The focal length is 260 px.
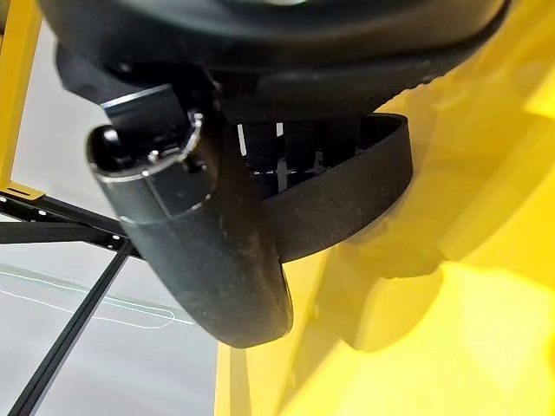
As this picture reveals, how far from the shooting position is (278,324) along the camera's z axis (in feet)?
0.257

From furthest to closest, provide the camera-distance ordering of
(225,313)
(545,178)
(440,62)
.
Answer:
(545,178) → (225,313) → (440,62)

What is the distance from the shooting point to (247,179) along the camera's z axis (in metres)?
0.060

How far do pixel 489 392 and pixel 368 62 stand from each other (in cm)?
11.1

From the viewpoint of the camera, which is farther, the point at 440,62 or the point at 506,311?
the point at 506,311

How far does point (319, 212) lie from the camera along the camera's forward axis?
0.084 m

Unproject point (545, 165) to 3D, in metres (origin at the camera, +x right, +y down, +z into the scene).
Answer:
(0.102, -0.019, 0.097)

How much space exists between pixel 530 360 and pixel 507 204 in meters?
0.056

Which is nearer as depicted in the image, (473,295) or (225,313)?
(225,313)

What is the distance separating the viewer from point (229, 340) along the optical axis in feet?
0.250

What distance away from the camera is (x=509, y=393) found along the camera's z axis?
82 millimetres

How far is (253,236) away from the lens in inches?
2.44

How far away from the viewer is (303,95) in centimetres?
5.4

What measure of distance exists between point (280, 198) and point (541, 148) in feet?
0.352

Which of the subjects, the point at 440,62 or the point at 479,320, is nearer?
the point at 440,62

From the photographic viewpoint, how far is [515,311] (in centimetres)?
8.8

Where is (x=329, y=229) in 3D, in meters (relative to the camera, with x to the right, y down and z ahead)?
(0.018, 0.004, 0.087)

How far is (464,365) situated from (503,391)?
0.043ft

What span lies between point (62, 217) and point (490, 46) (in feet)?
2.608

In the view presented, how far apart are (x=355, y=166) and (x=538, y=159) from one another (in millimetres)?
77

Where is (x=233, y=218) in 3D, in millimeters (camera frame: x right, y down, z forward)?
(-9, 0, 57)

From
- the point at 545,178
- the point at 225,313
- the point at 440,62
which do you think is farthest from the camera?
the point at 545,178

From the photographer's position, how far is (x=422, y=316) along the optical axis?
0.368 feet
